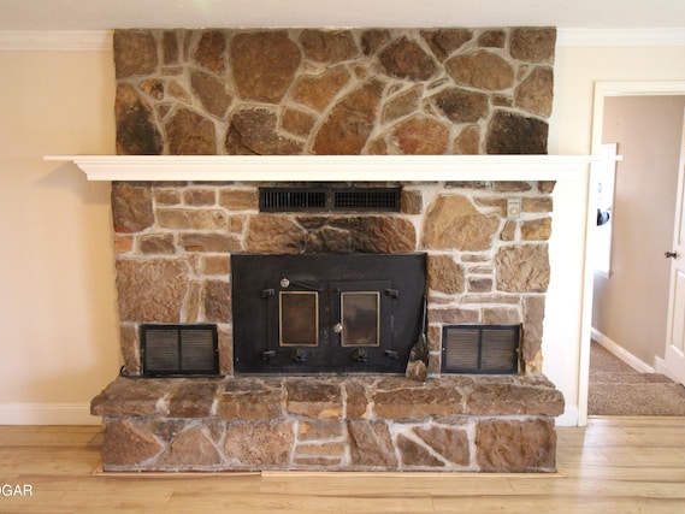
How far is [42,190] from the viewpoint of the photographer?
3192mm

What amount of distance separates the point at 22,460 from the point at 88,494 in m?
0.55

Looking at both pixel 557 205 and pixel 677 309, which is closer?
pixel 557 205

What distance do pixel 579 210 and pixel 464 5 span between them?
4.38 feet

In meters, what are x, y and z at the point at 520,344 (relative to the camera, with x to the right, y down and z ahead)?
(0.96, 0.48, 3.16)

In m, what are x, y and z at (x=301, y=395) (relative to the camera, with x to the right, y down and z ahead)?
(-0.21, 0.69, 2.89)

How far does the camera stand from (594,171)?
10.6 ft

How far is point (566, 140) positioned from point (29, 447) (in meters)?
3.38

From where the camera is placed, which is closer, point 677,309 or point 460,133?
point 460,133

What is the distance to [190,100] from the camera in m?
3.01

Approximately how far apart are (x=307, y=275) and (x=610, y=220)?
3.25m

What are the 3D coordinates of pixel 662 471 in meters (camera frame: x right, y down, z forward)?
(1.60, 1.07, 2.93)

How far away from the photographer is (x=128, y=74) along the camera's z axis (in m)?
2.98

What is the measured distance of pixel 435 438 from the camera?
113 inches

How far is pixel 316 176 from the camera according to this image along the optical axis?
2876 millimetres

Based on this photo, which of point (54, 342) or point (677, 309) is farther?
point (677, 309)

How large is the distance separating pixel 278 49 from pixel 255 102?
29 cm

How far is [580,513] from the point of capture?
2583mm

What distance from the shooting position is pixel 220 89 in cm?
299

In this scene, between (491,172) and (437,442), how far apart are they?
4.48 feet

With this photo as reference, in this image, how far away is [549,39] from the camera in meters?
2.98
